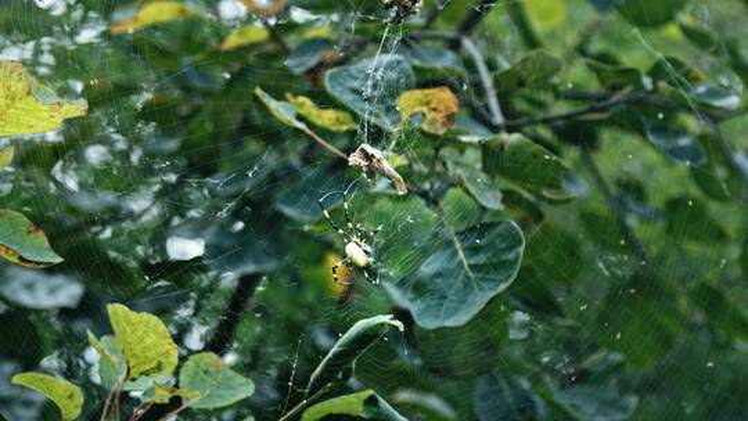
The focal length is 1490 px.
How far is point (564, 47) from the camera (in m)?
1.379
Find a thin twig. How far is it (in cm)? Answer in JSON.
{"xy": [614, 207], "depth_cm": 131.7}
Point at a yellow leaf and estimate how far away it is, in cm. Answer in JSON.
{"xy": [143, 342], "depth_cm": 82.7}
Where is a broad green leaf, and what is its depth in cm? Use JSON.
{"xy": [461, 274], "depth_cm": 101.5}
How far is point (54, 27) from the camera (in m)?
1.245
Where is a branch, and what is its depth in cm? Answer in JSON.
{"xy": [233, 315], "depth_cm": 117.2}
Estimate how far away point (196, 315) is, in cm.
117.9
